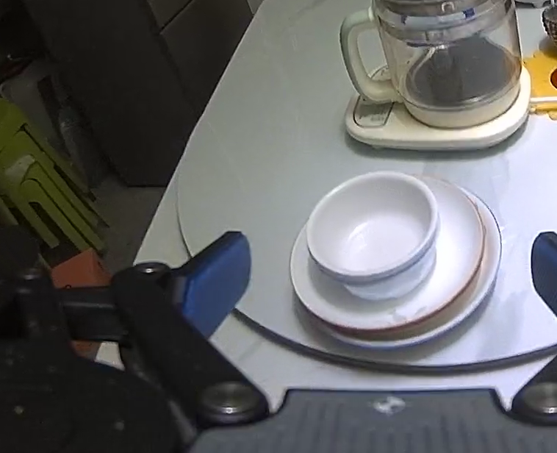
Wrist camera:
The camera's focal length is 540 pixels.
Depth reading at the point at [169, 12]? About 161.4 centimeters
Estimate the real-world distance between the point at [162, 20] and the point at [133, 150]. About 62.4 centimeters
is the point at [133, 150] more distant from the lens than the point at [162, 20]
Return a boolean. True
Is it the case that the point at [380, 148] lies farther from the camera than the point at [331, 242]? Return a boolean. True
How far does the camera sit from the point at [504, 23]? About 51.0 centimeters
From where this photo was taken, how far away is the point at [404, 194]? About 51.4 centimeters
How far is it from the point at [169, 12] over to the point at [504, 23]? About 133.3 centimeters
